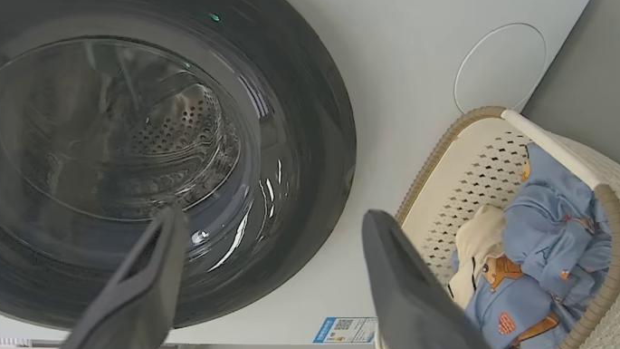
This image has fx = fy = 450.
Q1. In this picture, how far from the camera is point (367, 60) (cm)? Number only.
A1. 43.1

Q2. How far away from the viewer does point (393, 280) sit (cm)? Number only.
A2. 9.1

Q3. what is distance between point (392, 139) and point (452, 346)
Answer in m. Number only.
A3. 0.430

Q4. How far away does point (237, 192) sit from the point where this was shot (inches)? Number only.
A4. 19.8

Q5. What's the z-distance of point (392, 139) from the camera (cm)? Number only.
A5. 49.5

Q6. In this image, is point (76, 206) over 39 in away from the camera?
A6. no

